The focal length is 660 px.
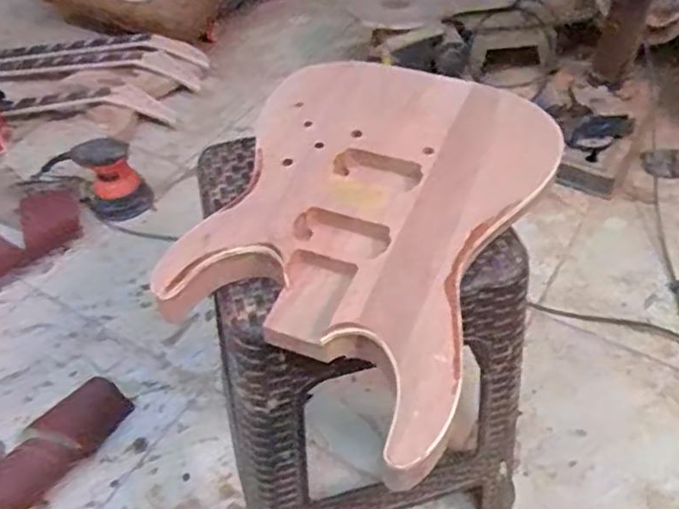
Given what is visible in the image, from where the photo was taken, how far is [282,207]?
1.926 ft

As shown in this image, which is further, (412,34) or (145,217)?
(412,34)

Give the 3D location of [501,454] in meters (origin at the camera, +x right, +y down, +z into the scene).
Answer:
(0.197, 0.243, 0.796)

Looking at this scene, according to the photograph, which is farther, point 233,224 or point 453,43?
point 453,43

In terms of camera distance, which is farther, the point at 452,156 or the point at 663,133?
the point at 663,133

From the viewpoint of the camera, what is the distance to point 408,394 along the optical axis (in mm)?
462

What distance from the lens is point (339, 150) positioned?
638 mm

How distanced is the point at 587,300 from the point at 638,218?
0.781 ft

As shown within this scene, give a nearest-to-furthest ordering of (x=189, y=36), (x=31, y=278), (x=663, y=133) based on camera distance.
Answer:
(x=31, y=278) < (x=663, y=133) < (x=189, y=36)

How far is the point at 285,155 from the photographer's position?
63.2 centimetres

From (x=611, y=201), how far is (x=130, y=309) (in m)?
0.927

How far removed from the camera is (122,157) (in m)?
1.256

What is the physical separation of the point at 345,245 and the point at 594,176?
890mm

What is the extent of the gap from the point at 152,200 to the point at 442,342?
3.235 feet

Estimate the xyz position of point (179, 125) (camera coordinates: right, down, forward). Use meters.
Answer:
(-0.368, -0.298, 1.528)

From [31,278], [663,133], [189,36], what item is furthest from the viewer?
[189,36]

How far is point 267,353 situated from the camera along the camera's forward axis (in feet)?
1.843

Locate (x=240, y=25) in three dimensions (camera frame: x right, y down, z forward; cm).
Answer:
(-25.4, -59.1, 170.8)

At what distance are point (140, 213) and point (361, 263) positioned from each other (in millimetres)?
887

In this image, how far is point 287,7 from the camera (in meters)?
1.783

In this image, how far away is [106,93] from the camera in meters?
1.543

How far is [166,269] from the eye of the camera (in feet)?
1.806

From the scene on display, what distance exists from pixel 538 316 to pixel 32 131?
1.163 metres
